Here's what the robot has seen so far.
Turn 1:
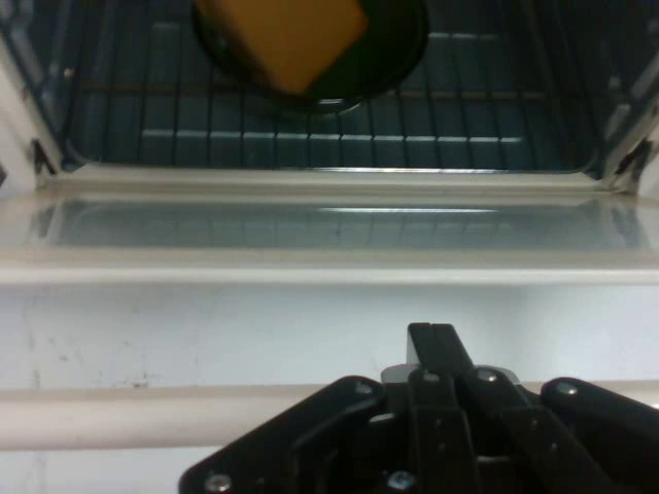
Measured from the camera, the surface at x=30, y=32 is 0.355 m away.
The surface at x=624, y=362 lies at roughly 0.417 m from the camera.
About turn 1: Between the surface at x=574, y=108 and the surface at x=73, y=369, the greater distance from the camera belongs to the surface at x=574, y=108.
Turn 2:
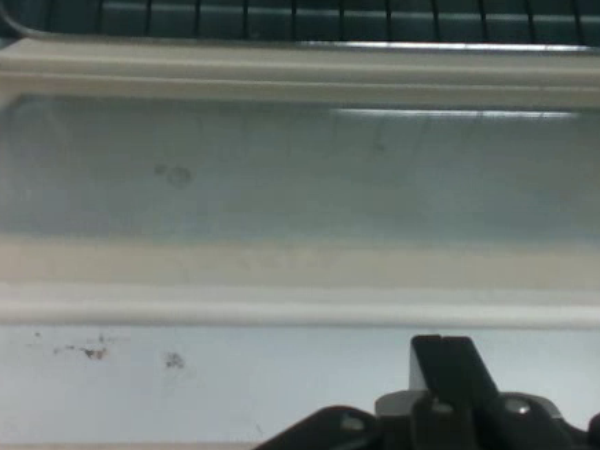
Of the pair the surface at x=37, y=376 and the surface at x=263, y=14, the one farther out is the surface at x=263, y=14.
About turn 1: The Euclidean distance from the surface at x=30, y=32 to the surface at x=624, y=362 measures 0.419 m.
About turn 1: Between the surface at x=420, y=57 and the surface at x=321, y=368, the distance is 0.212 m.
